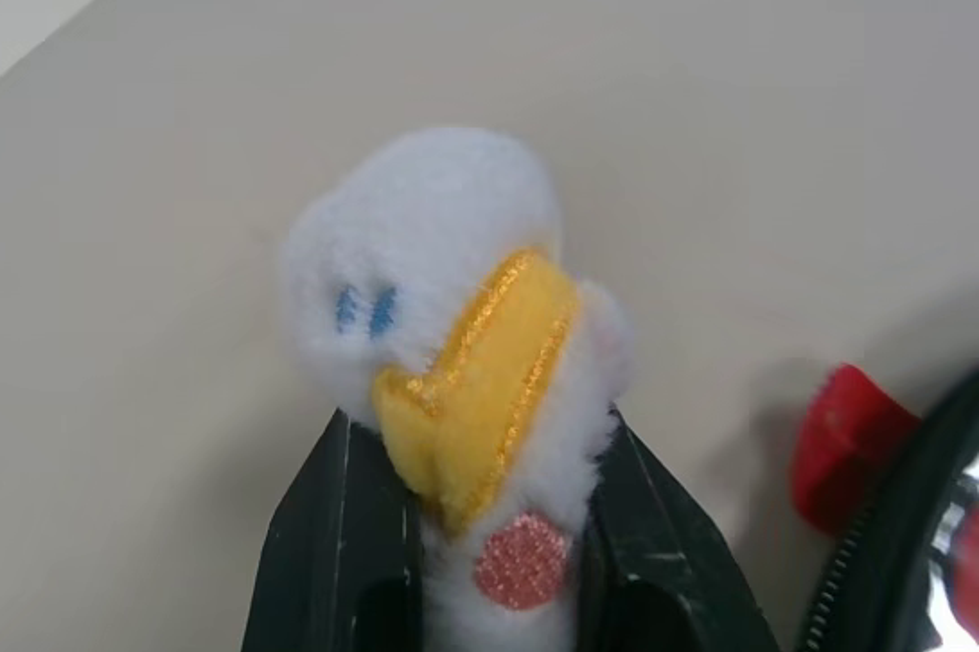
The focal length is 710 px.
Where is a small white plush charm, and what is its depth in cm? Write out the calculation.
Position in the image: (433, 311)
Edge pixels: (384, 148), (576, 617)
Apparent size = sqrt((576 - 384)**2 + (617 - 148)**2) = 507 px
Real size ~ 5.3 cm
Depth = focal length * real size / apparent size = 710 * 5.3 / 507 = 7.4 cm
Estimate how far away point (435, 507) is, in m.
0.07
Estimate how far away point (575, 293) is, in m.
0.07
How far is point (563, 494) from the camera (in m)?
0.07
